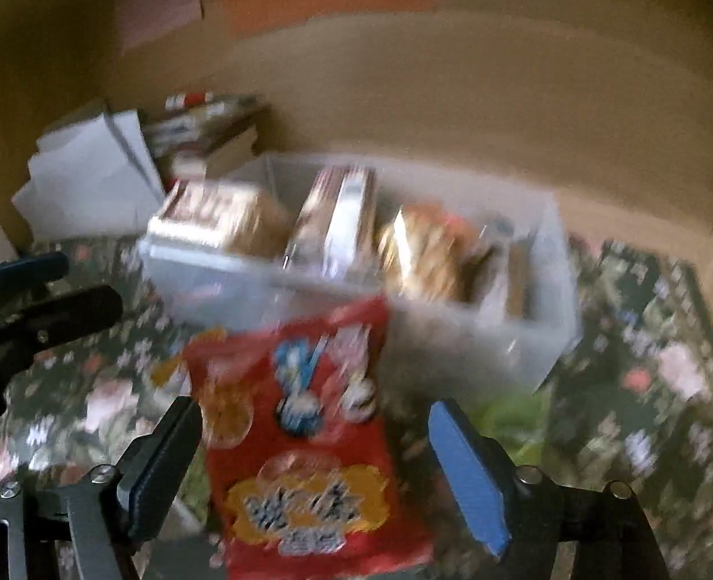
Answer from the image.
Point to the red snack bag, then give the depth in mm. x=312, y=449, 119mm
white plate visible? No
